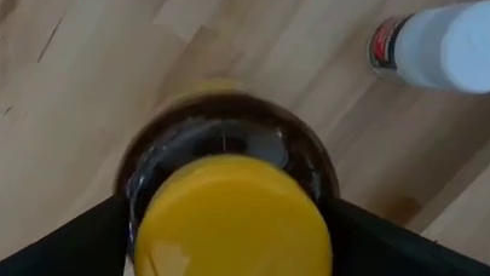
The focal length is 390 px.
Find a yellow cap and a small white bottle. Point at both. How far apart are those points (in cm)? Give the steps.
Yellow cap: pixel (234, 249), depth ≈ 8.1 cm
Small white bottle: pixel (456, 47), depth ≈ 14.1 cm
Difference across the image ≈ 10.5 cm
Depth difference = 14.1 - 8.1 = 6.0 cm
Distance = √(difference across the image² + depth difference²) = √(10.5² + 6.0²) = 12.1 cm
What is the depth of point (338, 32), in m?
0.205
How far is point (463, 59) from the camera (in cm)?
14.2
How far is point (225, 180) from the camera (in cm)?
7.9
